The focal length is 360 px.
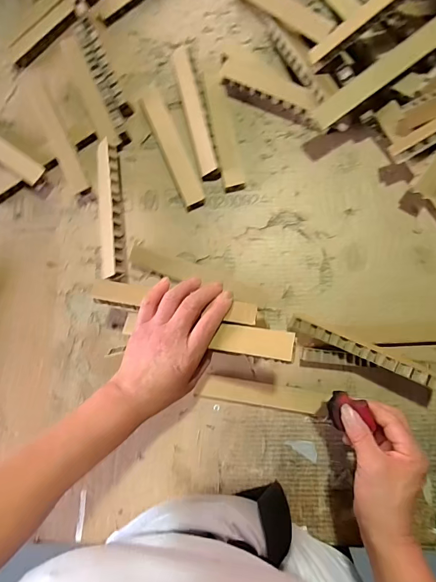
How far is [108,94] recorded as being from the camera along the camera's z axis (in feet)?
1.78

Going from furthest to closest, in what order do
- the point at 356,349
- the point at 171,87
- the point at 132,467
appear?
the point at 171,87, the point at 132,467, the point at 356,349

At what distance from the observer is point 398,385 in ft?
1.58

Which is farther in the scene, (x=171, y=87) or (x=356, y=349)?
(x=171, y=87)

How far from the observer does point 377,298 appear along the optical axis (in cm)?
49.7

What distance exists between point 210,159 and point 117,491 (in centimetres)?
48.0

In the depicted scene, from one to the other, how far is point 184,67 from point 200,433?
53.0 centimetres

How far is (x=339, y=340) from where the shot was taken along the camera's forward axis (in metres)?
0.45

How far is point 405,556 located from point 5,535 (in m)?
0.35

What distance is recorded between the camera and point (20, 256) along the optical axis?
55.0 centimetres

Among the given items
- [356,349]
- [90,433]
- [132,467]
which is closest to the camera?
[90,433]

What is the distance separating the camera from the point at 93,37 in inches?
22.07

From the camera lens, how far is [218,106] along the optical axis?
1.757 feet

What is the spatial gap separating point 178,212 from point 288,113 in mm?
222

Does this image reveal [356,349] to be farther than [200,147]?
No

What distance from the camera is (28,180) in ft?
1.74

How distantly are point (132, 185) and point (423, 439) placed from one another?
54.1cm

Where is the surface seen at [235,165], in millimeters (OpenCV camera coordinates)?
(25, -183, 524)

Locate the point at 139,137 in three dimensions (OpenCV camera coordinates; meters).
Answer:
(-0.122, -0.239, 0.560)

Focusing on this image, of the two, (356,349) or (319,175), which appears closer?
(356,349)

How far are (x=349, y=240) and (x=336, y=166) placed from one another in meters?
0.11

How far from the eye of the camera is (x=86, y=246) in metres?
0.54

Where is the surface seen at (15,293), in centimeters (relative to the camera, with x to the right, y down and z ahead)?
(-30.6, 0.4, 54.3)
